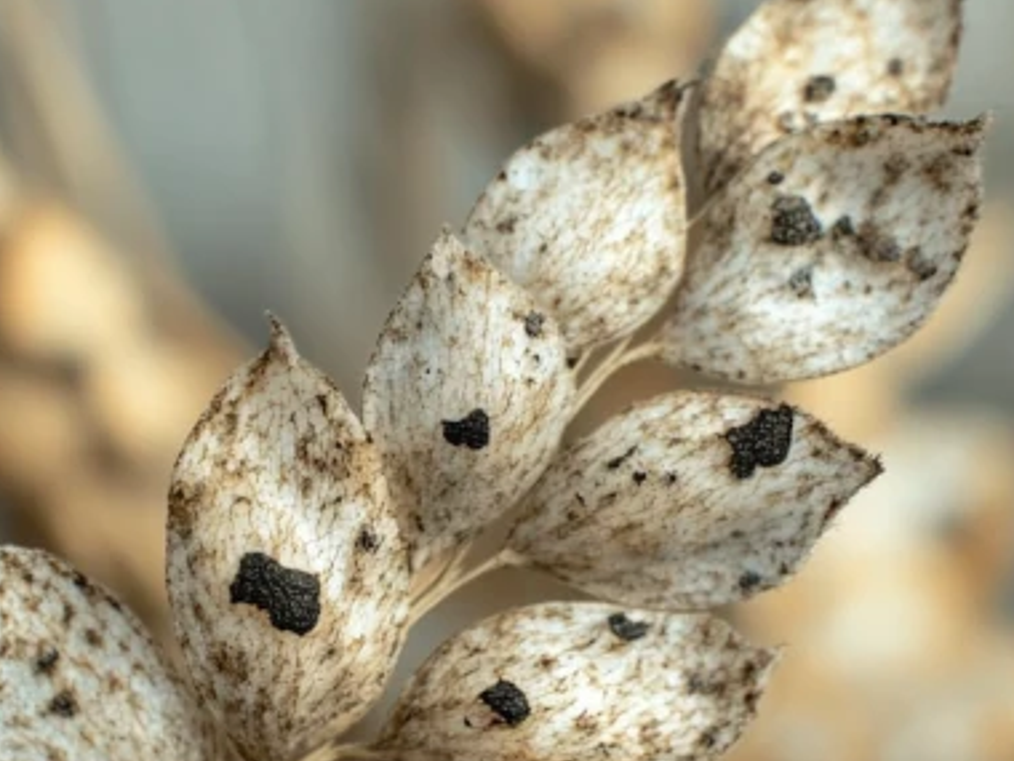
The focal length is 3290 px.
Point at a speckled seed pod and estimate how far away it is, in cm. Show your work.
Pixel: (286, 559)
Opposite edges: (276, 324), (292, 751)
Apparent span = √((292 − 276)² + (751 − 324)²) = 427 px
Real span ≈ 1.2 cm
Depth = focal length × real span ÷ apparent span = 3290 × 1.2 ÷ 427 = 9.2 cm
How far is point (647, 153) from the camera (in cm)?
9.6
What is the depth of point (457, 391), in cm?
9.3
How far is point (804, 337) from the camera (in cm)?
9.7
